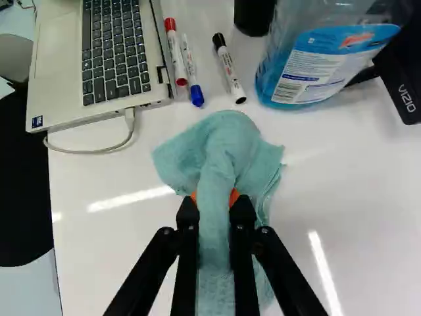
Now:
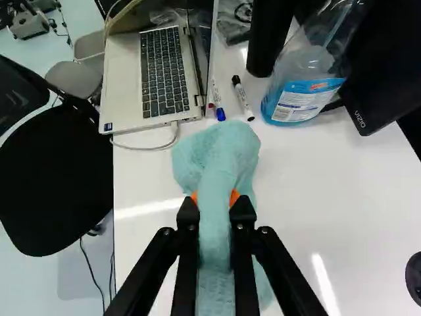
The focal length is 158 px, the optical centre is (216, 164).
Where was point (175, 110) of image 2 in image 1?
[130, 92]
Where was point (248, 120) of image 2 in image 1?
[237, 102]
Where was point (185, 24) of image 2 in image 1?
out of view
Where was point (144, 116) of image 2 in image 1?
[85, 103]
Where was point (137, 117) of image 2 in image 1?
[76, 105]
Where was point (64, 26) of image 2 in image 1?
out of view
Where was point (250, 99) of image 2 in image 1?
[240, 71]
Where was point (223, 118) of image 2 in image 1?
[202, 101]
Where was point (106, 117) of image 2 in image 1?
[35, 108]
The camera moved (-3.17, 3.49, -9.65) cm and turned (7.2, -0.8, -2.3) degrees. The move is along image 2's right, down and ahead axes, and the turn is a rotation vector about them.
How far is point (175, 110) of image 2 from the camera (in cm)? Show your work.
Same point in image 1: (130, 92)
Lens distortion: small
Without the rotation = (130, 92) rotated by (-7.2, 0.8, 2.3) degrees = (139, 112)
Disparity in x = 139 - 175 = -36 px
Pixels from centre = 139 - 216 = -77 px
Depth = (focal length · move right - pixels from centre · move ahead) / disparity = (158 · (-3.17) - (-77) · (-9.65)) / (-36) = (-500.86 - 743.05) / (-36) = -1243.91 / (-36) = 34.6 cm
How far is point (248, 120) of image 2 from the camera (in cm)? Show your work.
Same point in image 1: (237, 102)
Lens distortion: small
Without the rotation = (237, 102) rotated by (-7.2, 0.8, 2.3) degrees = (240, 125)
Disparity in x = 240 - 248 = -8 px, too small to triangulate
Depth ≈ 33.3 cm
